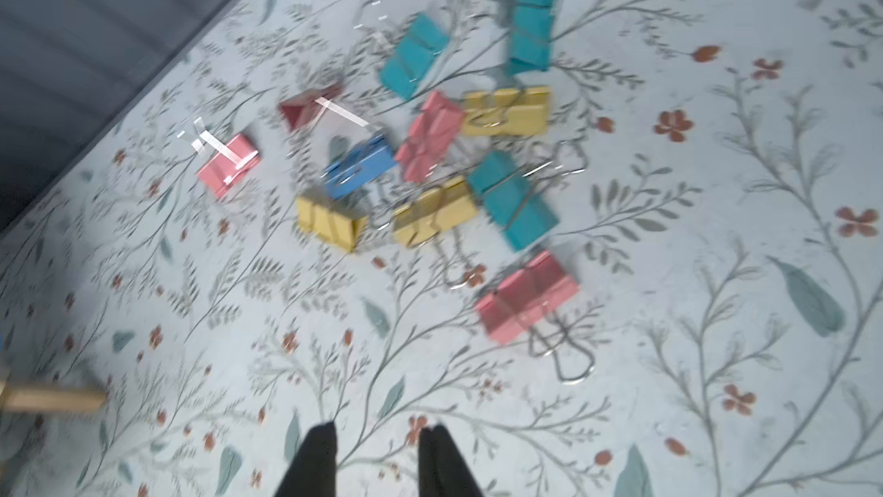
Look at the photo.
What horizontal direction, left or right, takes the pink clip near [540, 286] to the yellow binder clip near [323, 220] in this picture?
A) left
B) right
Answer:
A
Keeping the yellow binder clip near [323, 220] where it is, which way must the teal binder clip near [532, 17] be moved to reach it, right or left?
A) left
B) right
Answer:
A
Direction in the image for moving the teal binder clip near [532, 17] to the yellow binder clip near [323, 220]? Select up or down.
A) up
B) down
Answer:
B
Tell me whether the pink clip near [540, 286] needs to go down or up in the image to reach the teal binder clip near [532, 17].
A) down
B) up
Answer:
B
